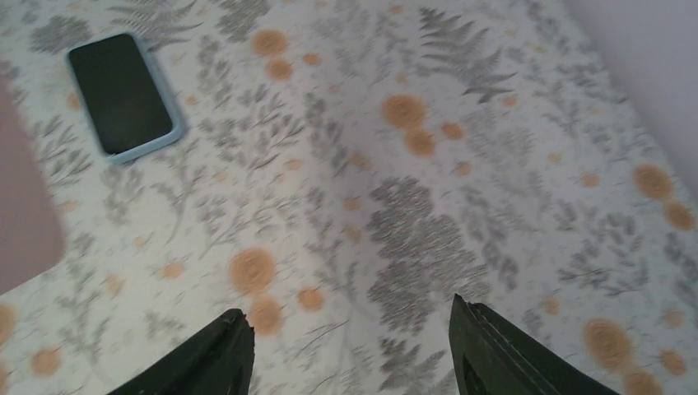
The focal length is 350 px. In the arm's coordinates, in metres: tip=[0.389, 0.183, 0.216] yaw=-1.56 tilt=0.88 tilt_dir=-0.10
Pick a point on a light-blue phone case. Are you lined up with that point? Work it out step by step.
Light-blue phone case: at (170, 137)
Going straight down, the gripper lands at: (327, 349)
Error right in the picture ≈ -0.156 m
Error up in the picture ≈ 0.185 m
Picture right, in the arm's axes = (cos(yaw), sin(yaw)) = (cos(-1.56), sin(-1.56)) = (0.011, -1.000)
Picture up, in the arm's axes = (-sin(yaw), cos(yaw)) = (1.000, 0.011)
Move = error right * picture right + error up * picture up = -0.156 * (0.011, -1.000) + 0.185 * (1.000, 0.011) = (0.183, 0.158) m
Target = tip + move = (0.389, 0.183) + (0.183, 0.158) = (0.572, 0.341) m
Distance to move = sqrt(0.183^2 + 0.158^2) = 0.242 m
Lined up (within 0.02 m)? 0.242 >= 0.02, so no
